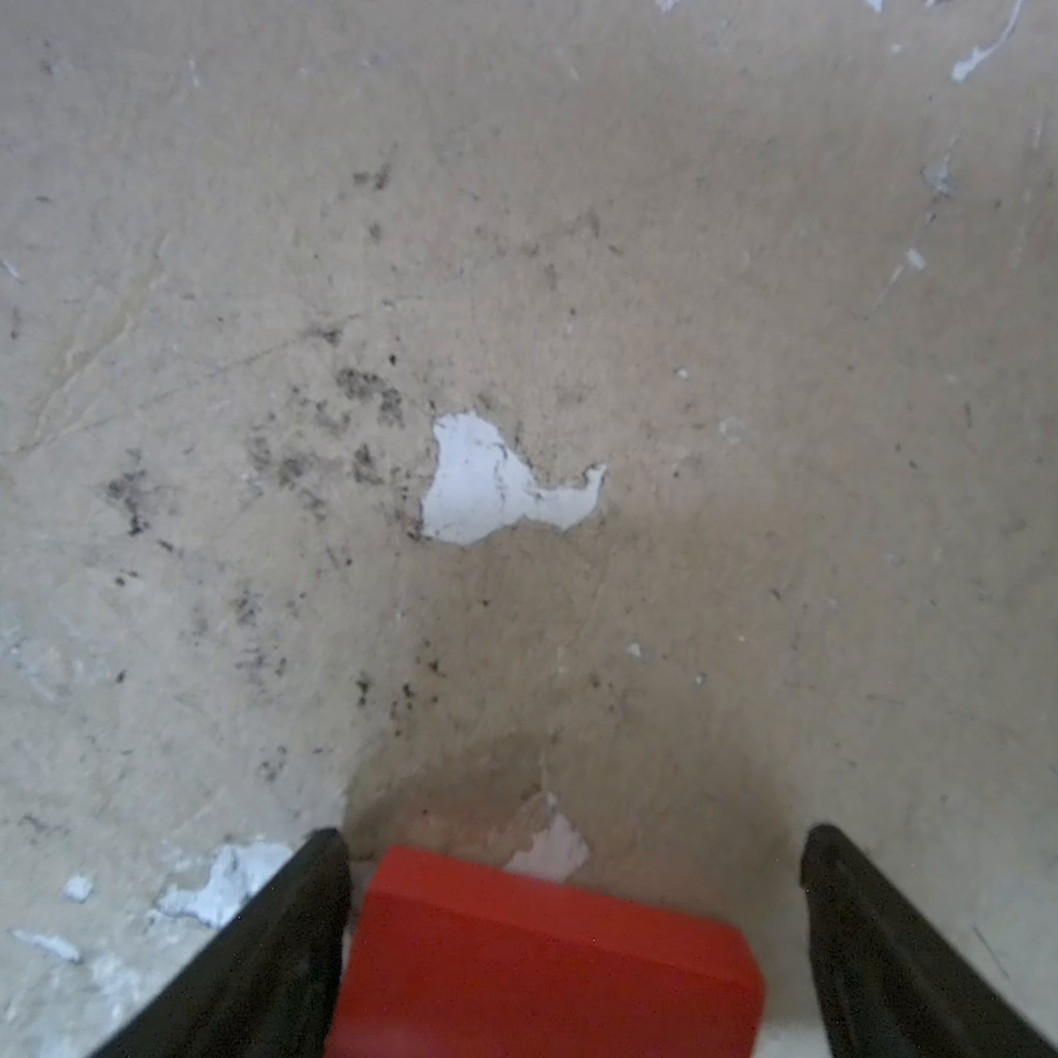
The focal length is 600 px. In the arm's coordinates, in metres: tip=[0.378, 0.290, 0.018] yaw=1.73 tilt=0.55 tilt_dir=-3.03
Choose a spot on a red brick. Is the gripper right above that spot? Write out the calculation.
Red brick: pixel (555, 954)
Where the gripper would land: (567, 865)
Offset right in the image ≈ -0.002 m
Offset up in the image ≈ -0.005 m
Image right, in the arm's axes = (cos(yaw), sin(yaw)) = (cos(1.73), sin(1.73)) = (-0.159, 0.987)
Image up, in the arm's axes = (-sin(yaw), cos(yaw)) = (-0.987, -0.159)
Move = offset right × image right + offset up × image up = -0.002 × (-0.159, 0.987) + (-0.005) × (-0.987, -0.159) = (0.005, -0.001) m
Target = tip + move = (0.378, 0.290) + (0.005, -0.001) = (0.383, 0.289) m
Distance to move = √(0.005² + (-0.001)²) = 0.005 m
Lined up (within 0.02 m)? 0.005 < 0.02, so yes
